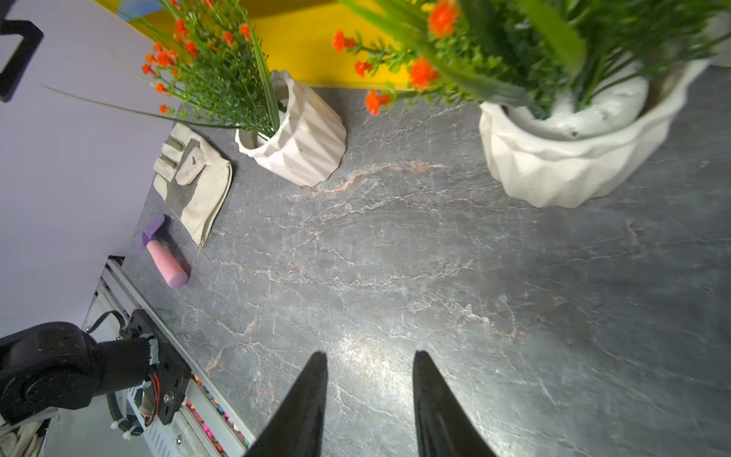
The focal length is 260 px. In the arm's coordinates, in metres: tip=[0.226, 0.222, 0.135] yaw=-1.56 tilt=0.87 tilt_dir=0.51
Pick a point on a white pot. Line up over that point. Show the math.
White pot: pixel (303, 153)
Spot straight below the gripper: (446, 332)
Offset right in the image ~ -0.111 m
Offset up in the image ~ 0.147 m
Image right, in the arm's axes = (cos(yaw), sin(yaw)) = (cos(-1.56), sin(-1.56)) = (0.011, -1.000)
Image up, in the arm's axes = (-sin(yaw), cos(yaw)) = (1.000, 0.011)
Move = offset right * image right + offset up * image up = -0.111 * (0.011, -1.000) + 0.147 * (1.000, 0.011) = (0.146, 0.113) m
Target = tip + move = (0.226, 0.222) + (0.146, 0.113) = (0.372, 0.335) m
Length of the move = sqrt(0.146**2 + 0.113**2) = 0.185 m
Lined up before moving (within 0.02 m)? 0.185 >= 0.02, so no
